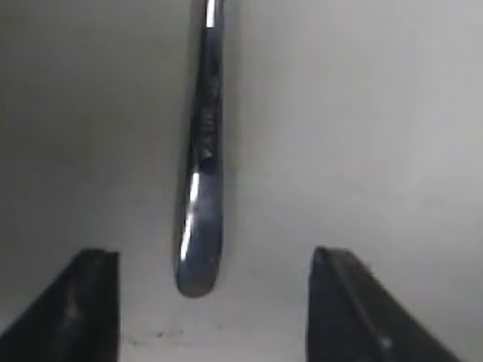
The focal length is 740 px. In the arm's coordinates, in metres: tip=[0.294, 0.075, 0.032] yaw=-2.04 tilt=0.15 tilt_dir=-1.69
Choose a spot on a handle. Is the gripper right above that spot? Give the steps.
Handle: pixel (207, 77)
Going straight down, the gripper lands at: (186, 186)
Error right in the picture ~ 0.005 m
Error up in the picture ~ 0.024 m
Picture right, in the arm's axes = (cos(yaw), sin(yaw)) = (cos(-2.04), sin(-2.04)) = (-0.452, -0.892)
Picture up, in the arm's axes = (-sin(yaw), cos(yaw)) = (0.892, -0.452)
Move = error right * picture right + error up * picture up = 0.005 * (-0.452, -0.892) + 0.024 * (0.892, -0.452) = (0.019, -0.015) m
New position = tip + move = (0.294, 0.075) + (0.019, -0.015) = (0.313, 0.060) m
Length of the move = sqrt(0.019**2 + (-0.015)**2) = 0.024 m
Lined up (within 0.02 m)? 0.024 >= 0.02, so no
